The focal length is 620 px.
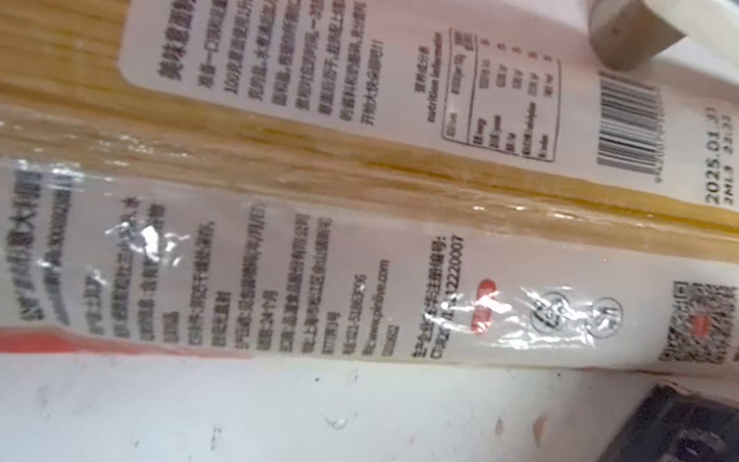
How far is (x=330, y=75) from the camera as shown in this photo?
150 mm

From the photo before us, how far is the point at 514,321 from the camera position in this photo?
0.15 meters

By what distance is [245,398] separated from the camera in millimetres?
174

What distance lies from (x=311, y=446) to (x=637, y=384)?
96 mm

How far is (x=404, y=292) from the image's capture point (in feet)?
0.49

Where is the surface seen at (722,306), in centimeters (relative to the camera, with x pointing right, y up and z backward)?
(9.9, -2.0, -15.7)

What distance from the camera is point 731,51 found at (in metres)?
0.13

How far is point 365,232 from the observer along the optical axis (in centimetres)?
14.7

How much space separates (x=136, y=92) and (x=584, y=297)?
0.10 m

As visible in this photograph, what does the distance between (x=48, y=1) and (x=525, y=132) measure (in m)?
0.10

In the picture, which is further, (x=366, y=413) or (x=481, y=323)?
(x=366, y=413)

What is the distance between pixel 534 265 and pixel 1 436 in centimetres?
12.1

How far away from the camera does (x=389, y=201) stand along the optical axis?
148 millimetres

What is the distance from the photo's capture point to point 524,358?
0.16 meters

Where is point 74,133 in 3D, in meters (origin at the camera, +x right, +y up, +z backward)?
(-0.051, 0.017, -0.142)

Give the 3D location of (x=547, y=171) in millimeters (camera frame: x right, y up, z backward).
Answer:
(45, 14, -154)

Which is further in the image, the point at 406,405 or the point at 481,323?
the point at 406,405

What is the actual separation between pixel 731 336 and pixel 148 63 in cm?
15.4

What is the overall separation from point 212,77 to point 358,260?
4.5cm

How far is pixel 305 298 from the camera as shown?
5.84 inches
